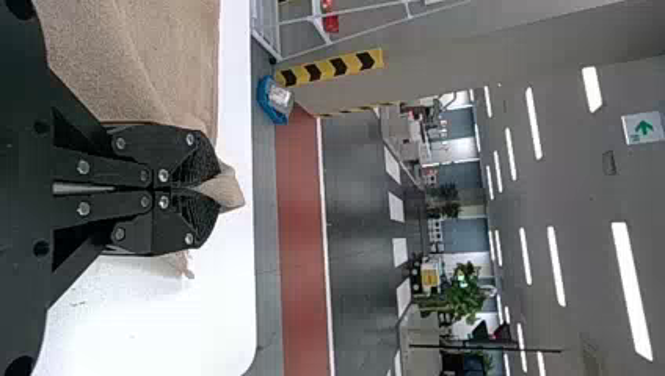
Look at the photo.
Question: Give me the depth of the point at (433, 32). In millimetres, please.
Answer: ~2126mm

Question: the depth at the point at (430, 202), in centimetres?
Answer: ~1466.7cm

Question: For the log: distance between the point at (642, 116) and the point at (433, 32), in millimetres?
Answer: ~1741mm

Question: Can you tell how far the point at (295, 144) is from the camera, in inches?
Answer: ~107.5in

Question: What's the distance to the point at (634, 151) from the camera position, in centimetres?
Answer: ~293.9cm

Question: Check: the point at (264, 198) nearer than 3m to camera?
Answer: yes

